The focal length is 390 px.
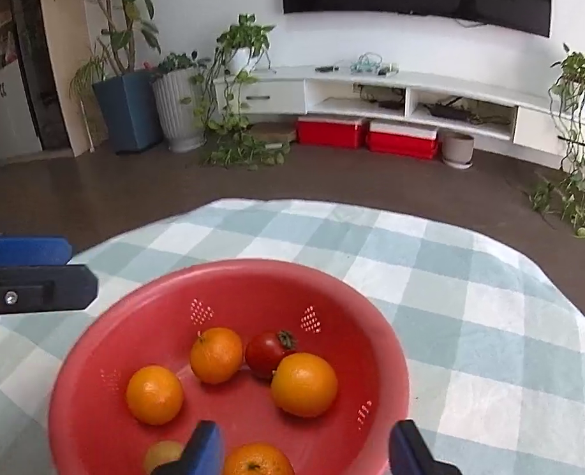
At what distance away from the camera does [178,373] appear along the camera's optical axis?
0.244 m

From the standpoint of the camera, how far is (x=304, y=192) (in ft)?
5.308

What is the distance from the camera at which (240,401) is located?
22.8 cm

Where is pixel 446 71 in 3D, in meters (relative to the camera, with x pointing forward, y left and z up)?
(1.799, -0.767, 0.901)

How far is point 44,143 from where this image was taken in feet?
9.380

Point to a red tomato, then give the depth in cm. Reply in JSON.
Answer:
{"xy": [266, 352], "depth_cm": 23.3}

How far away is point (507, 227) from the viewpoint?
134.3 centimetres

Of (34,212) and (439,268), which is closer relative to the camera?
(439,268)

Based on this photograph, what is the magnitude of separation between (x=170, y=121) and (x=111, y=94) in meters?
0.484

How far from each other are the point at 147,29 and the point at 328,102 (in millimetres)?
1230

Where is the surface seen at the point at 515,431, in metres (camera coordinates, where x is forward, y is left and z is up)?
(0.190, -0.139, -0.112)

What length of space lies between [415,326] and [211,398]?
0.512 ft

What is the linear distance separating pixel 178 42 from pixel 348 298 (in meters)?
2.492

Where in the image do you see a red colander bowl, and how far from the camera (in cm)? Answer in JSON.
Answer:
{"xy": [367, 326], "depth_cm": 20.5}

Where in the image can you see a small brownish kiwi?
(162, 454)

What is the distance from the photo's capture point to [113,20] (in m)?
2.155

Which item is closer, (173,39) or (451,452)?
(451,452)

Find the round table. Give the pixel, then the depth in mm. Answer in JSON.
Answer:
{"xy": [525, 397], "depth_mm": 210}

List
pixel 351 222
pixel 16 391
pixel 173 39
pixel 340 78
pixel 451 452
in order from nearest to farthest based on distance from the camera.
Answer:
pixel 451 452
pixel 16 391
pixel 351 222
pixel 340 78
pixel 173 39

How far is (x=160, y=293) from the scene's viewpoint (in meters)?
0.250

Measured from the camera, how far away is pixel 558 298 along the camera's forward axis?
29.4 centimetres
